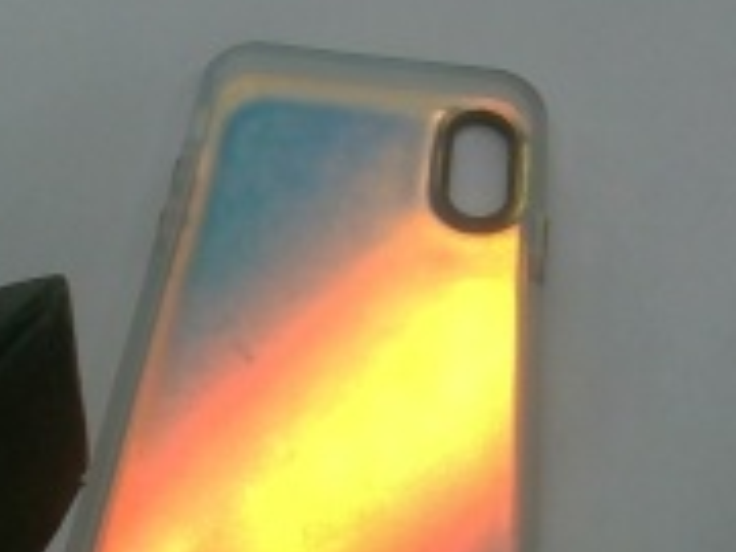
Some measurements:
Q1. Estimate how far from the lens the iridescent blue-and-orange phone case at x=329, y=443 is. I need it in centimetres. Reply in plain English.
A1. Close to 16.1cm.

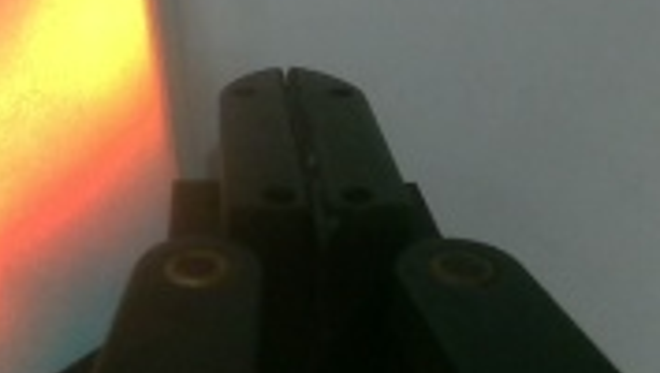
Q2. Estimate how far from the lens point x=206, y=106 is. I need it in centimetres. Reply in plain English.
A2. Close to 9.8cm.

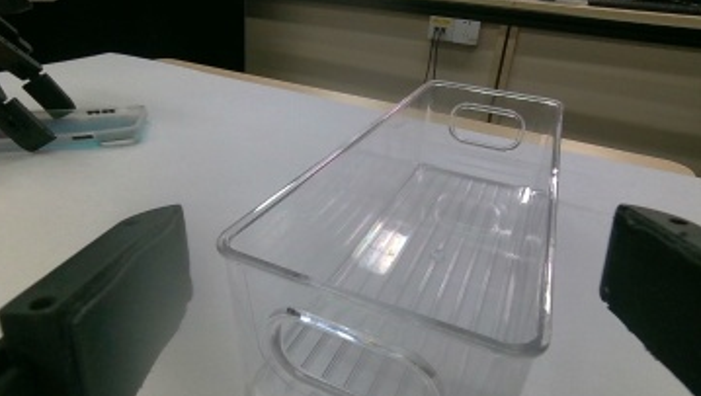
Q3. Estimate how far from the lens point x=291, y=196 is. I need it in centimetres. Reply in plain English.
A3. Close to 16.5cm.

